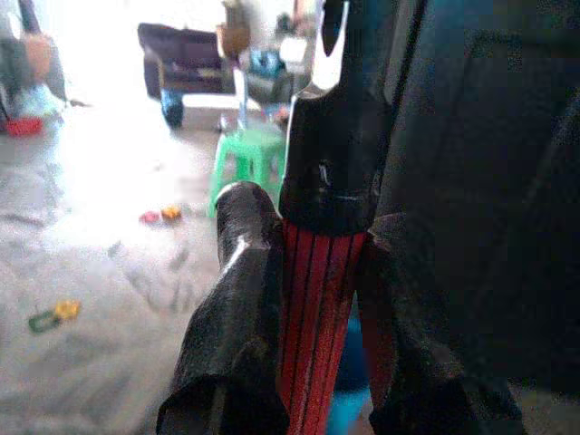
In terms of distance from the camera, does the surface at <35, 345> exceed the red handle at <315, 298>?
yes
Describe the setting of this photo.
It is an indoor living space with a pale, shiny floor and a dark sofa in the background.
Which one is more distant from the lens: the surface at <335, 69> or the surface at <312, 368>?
the surface at <312, 368>
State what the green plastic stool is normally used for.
It is normally used for sitting on.
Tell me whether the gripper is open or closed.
The gripper is closed around a red and black striped object.
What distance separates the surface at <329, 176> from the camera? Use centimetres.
8 centimeters
